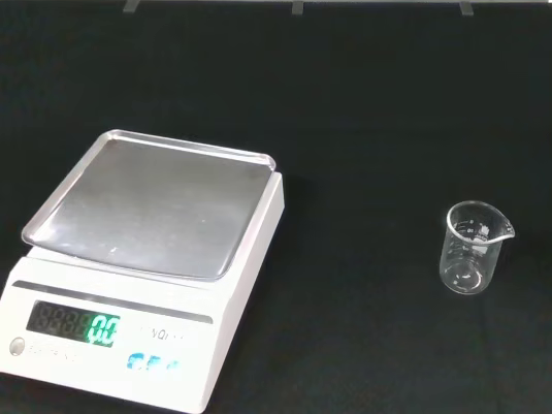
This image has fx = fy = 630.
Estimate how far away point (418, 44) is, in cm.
93.0
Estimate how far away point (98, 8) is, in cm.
97.4
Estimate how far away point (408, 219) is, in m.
0.667
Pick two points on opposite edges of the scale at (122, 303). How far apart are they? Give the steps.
Actual size ≈ 25.1 cm
Opposite edges: (110, 395), (167, 139)
Apparent size = √((167 − 110)² + (395 − 139)²) = 262 px
